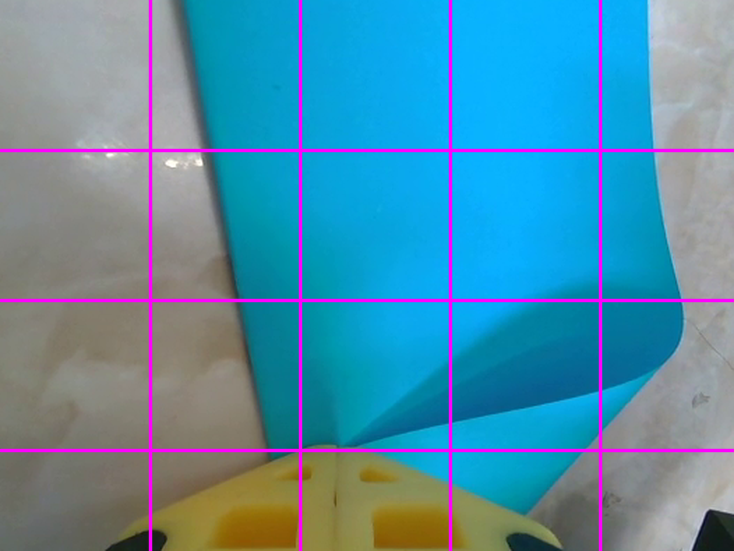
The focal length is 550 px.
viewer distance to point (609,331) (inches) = 5.5
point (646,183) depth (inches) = 5.4
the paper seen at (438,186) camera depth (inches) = 3.7
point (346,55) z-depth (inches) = 3.1
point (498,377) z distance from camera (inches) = 4.6
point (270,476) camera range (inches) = 3.0
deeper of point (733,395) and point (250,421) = point (733,395)
